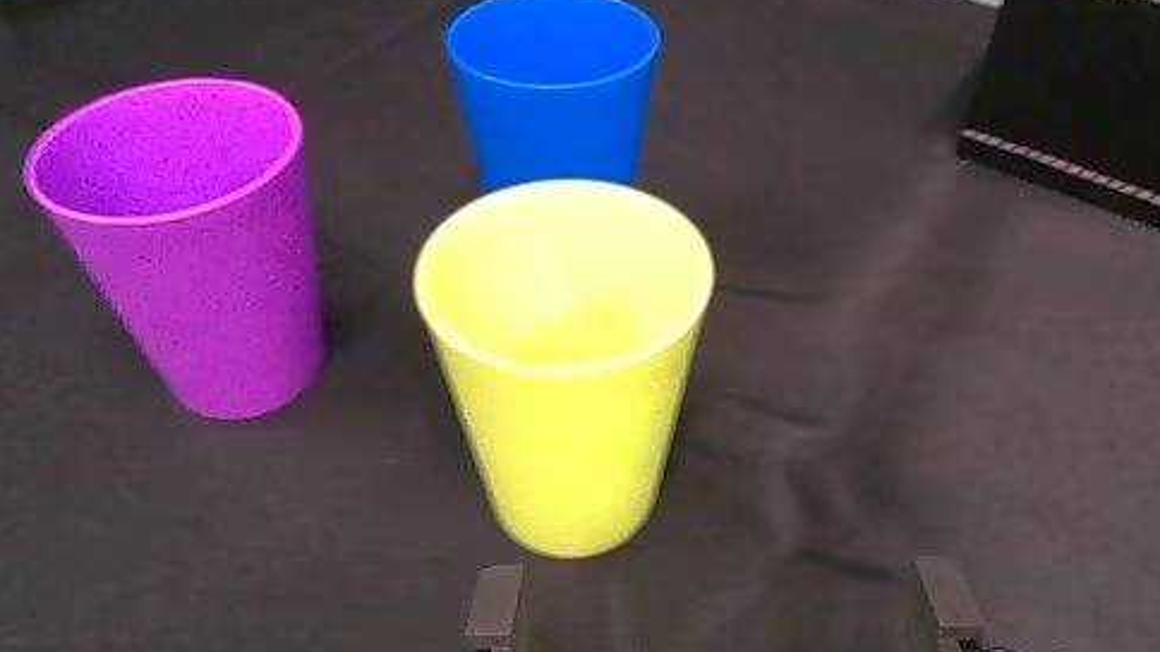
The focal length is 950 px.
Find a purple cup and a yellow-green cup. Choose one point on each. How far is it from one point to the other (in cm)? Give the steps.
Purple cup: at (173, 183), depth ≈ 27.1 cm
Yellow-green cup: at (562, 291), depth ≈ 24.4 cm
Offset in the image plane ≈ 11.9 cm
Depth offset = 27.1 - 24.4 = 2.7 cm
Distance = √(offset in the image plane² + depth offset²) = √(11.9² + 2.7²) = 12.2 cm
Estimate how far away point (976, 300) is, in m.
0.330
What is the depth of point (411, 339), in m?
0.304
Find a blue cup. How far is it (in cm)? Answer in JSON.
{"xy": [550, 63], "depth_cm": 32.6}
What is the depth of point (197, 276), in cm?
22.9
